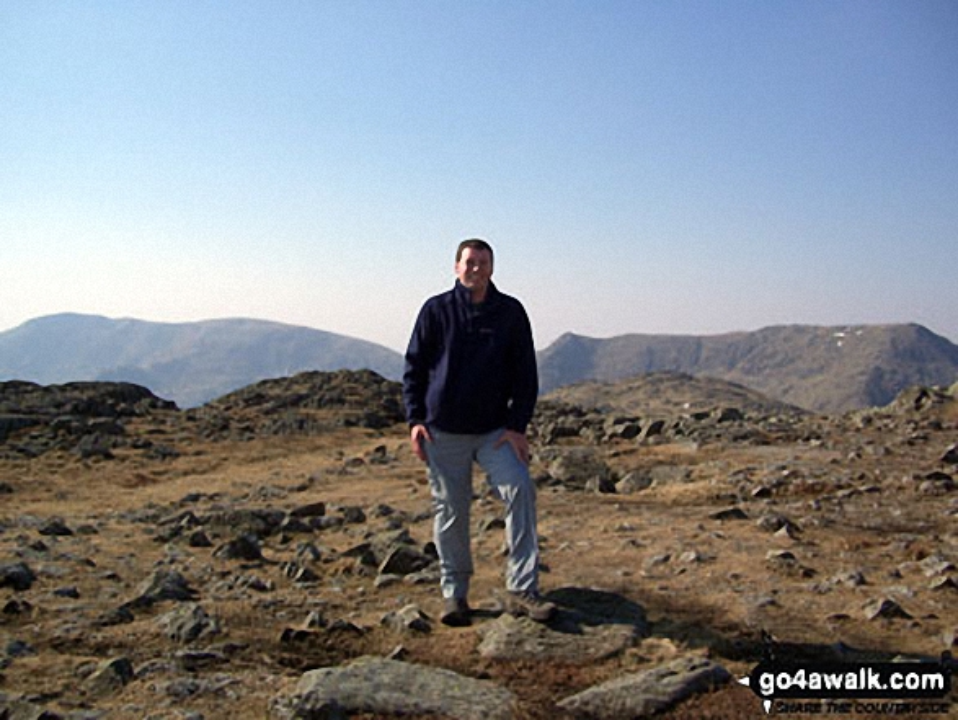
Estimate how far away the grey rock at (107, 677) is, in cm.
516.4
